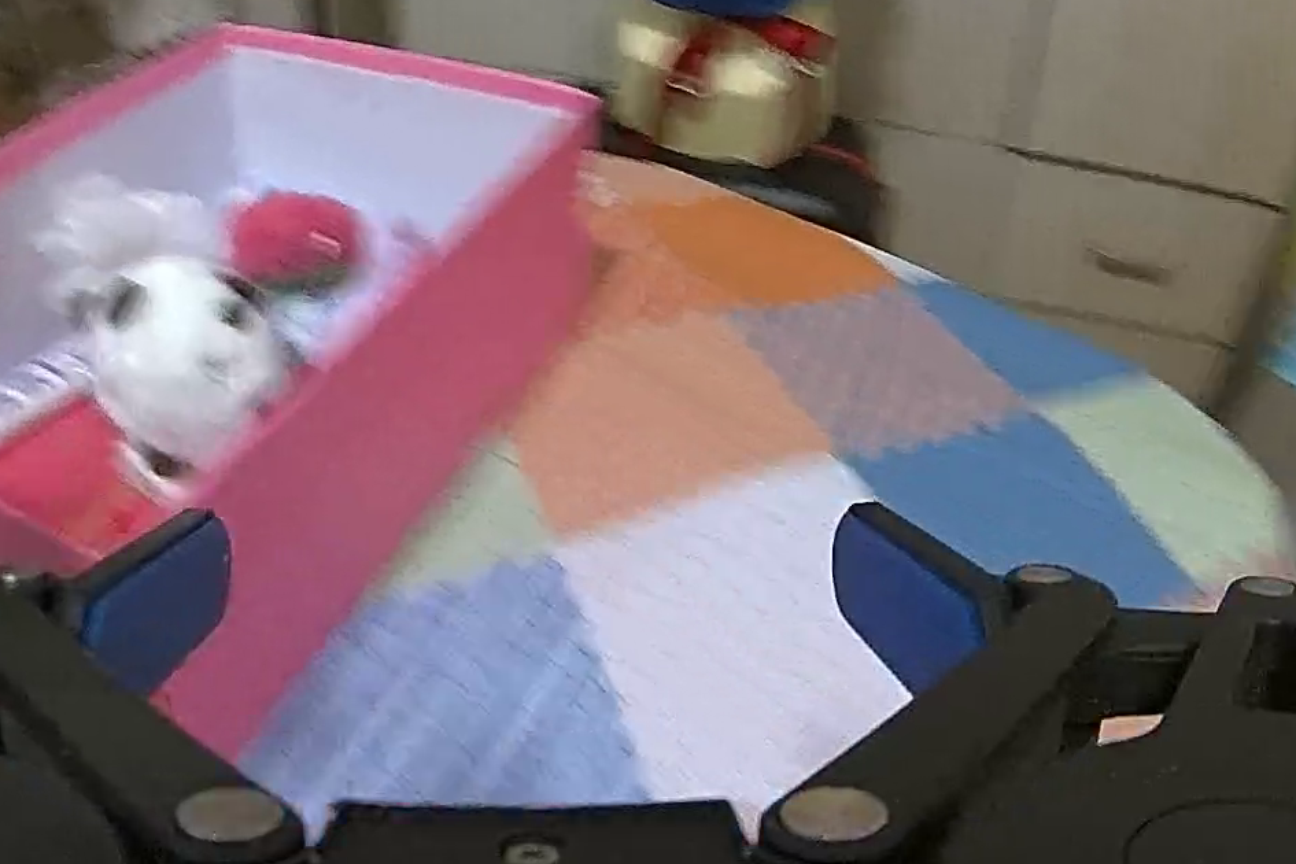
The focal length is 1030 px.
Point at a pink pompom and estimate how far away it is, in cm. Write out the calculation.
Location: (290, 239)
Edges: (231, 241), (361, 241)
Size in pixels = 361 - 231 = 130 px
Physical size ≈ 5.3 cm
Depth = focal length · physical size / size in pixels = 1030 · 5.3 / 130 = 42.0 cm
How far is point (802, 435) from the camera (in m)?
0.419
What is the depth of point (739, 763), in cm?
29.4
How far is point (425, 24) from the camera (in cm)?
116.3
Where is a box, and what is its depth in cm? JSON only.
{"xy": [510, 207], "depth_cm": 37.3}
